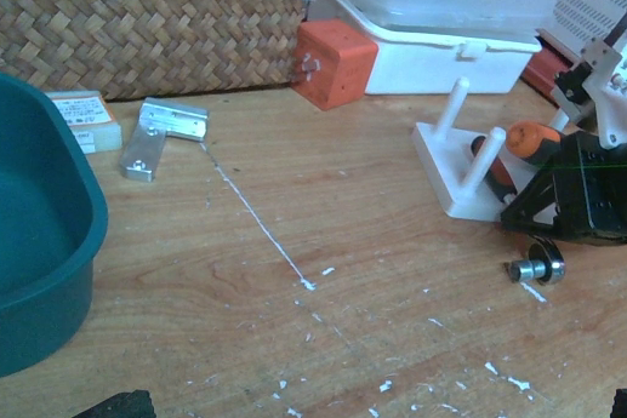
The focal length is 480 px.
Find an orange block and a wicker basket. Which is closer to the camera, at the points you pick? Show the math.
Orange block: pixel (334, 53), depth ≈ 41.0 cm
Wicker basket: pixel (120, 40), depth ≈ 32.0 cm
Depths: 32.0 < 41.0
Closer to the camera: wicker basket
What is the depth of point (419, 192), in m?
0.403
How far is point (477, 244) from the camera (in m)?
0.378
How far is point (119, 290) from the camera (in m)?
0.249
